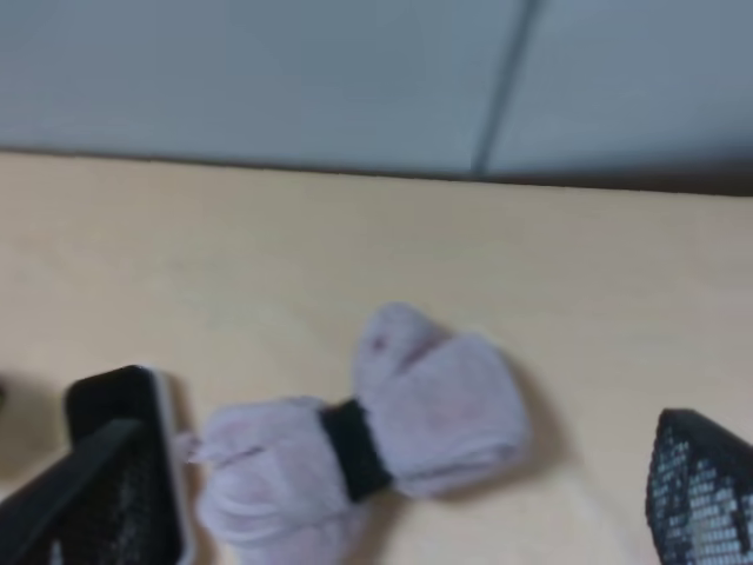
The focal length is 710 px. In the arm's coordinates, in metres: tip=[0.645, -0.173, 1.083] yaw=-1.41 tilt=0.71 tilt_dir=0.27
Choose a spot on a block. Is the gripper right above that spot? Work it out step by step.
Block: at (119, 401)
Where the gripper would land: (414, 497)
Error right in the image ~ -0.184 m
Error up in the image ~ 0.059 m
Image right, in the arm's axes = (cos(yaw), sin(yaw)) = (cos(-1.41), sin(-1.41)) = (0.160, -0.987)
Image up, in the arm's axes = (-sin(yaw), cos(yaw)) = (0.987, 0.160)
Move = error right * image right + error up * image up = -0.184 * (0.160, -0.987) + 0.059 * (0.987, 0.160) = (0.029, 0.191) m
Target = tip + move = (0.645, -0.173) + (0.029, 0.191) = (0.674, 0.018) m
Distance to move = sqrt(0.029**2 + 0.191**2) = 0.193 m
Lined up (within 0.02 m)? 0.193 >= 0.02, so no
